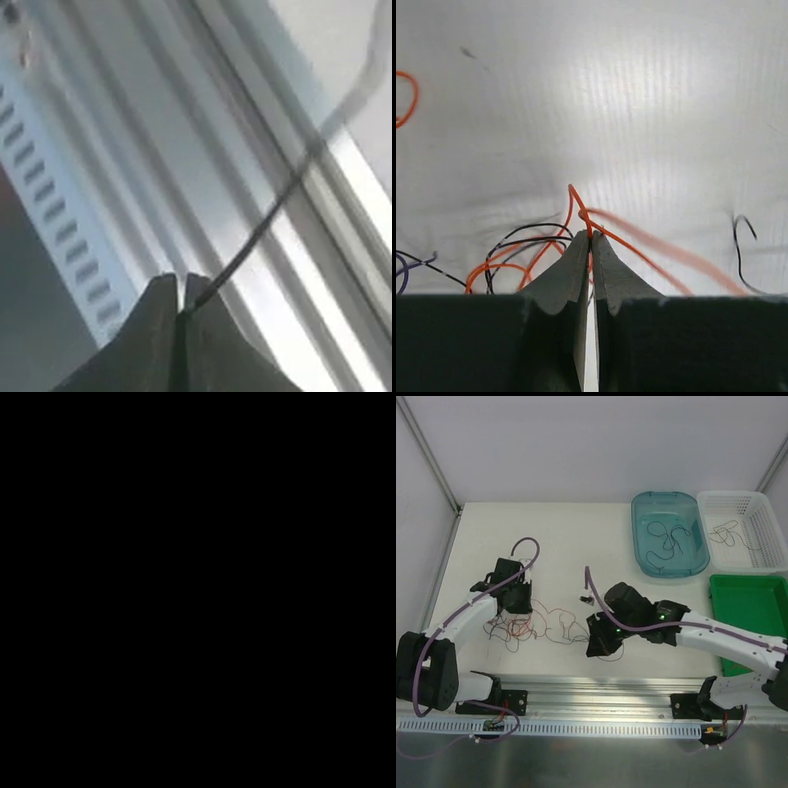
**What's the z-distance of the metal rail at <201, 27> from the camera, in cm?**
31.4 centimetres from the camera.

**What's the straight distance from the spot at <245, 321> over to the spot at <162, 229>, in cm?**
The distance is about 5.6 centimetres.

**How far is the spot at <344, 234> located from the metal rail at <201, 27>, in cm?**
My estimate is 10.3 centimetres.

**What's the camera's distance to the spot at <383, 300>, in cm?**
It's 29.5 centimetres away.

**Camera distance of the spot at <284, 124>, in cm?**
30.3 centimetres or so.

